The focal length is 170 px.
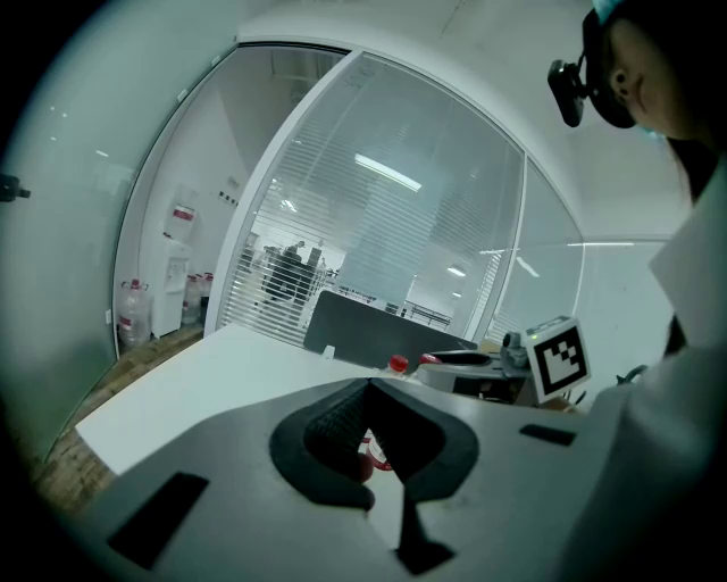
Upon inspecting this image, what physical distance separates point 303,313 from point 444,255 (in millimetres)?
673

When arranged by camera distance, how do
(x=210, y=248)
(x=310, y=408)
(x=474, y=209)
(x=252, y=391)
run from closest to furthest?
(x=310, y=408)
(x=252, y=391)
(x=474, y=209)
(x=210, y=248)

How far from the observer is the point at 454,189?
2.319 feet

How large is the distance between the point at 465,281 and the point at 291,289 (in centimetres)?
80.1

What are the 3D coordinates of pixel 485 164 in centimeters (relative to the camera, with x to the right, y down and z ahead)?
(67.2, -72.3, 71.6)

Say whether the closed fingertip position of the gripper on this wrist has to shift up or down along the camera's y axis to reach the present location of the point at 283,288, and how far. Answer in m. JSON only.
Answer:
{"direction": "up", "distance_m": 0.069}

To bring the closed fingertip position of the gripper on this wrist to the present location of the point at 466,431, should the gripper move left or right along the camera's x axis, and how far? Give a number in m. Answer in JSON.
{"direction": "right", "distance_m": 0.026}

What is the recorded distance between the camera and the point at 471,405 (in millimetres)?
61

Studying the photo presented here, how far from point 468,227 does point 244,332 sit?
3.565 feet

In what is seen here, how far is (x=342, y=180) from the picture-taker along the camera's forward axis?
623mm

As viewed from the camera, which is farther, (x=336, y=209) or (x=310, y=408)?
(x=336, y=209)

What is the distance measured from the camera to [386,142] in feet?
2.038

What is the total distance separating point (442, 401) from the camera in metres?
0.071

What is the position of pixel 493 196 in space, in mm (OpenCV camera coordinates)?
(705, -534, 748)

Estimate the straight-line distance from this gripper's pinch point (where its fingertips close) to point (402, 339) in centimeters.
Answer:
61.1

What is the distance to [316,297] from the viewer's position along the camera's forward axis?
0.666 meters

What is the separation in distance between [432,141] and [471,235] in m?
0.514

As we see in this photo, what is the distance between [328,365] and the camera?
59.0cm

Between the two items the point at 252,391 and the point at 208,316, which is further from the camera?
the point at 208,316

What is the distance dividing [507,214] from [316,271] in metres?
1.087

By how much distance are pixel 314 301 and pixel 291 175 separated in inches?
20.64

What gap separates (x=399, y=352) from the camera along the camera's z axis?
0.693 m

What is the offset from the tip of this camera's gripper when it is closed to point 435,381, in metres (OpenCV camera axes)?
(0.072, 0.051, 0.068)

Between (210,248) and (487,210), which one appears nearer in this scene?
(487,210)

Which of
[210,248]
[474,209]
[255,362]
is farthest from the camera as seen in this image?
[210,248]

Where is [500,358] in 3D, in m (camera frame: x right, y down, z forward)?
(0.169, 0.084, 0.176)

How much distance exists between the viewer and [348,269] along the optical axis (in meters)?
0.684
